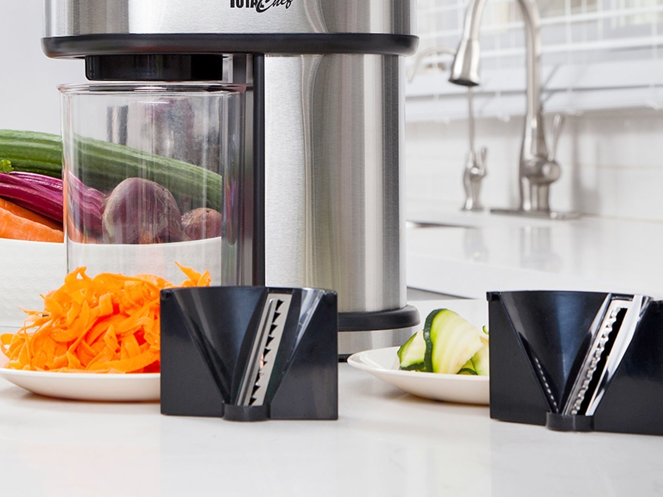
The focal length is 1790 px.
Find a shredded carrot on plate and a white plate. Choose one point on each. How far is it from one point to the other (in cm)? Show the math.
Shredded carrot on plate: pixel (96, 324), depth ≈ 100.9 cm
White plate: pixel (77, 382), depth ≈ 98.1 cm
Offset across the image ≈ 2.9 cm
Depth offset = 100.9 - 98.1 = 2.8 cm
Distance = sqrt(offset across the image^2 + depth offset^2) = sqrt(2.9^2 + 2.8^2) = 4.0 cm
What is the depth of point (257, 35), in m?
1.124
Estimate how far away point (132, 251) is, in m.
1.041
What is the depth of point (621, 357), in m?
0.902
